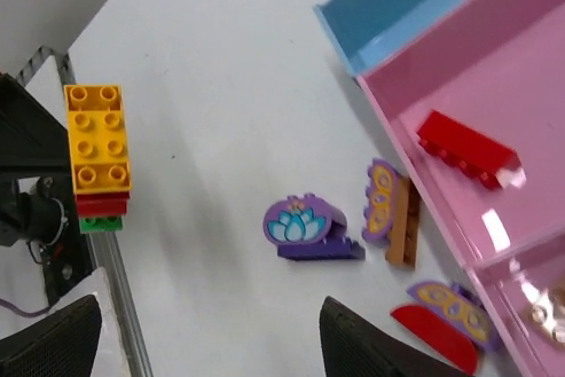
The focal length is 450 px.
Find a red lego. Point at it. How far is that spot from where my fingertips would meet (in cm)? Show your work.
Where the fingertips would meet: at (209, 306), depth ≈ 14.9 cm
Red lego: at (486, 160), depth ≈ 28.5 cm
Ahead = object depth - fingertip depth = 28.5 - 14.9 = 13.6 cm
Right of the fingertips ≈ 17.2 cm
Down from the fingertips ≈ -7.8 cm
Total distance = sqrt(ahead^2 + right^2 + down^2) = sqrt(13.6^2 + 17.2^2 + (-7.8)^2) = 23.3 cm
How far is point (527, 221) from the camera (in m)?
0.293
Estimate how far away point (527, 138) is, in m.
0.301
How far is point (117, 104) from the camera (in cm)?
26.0
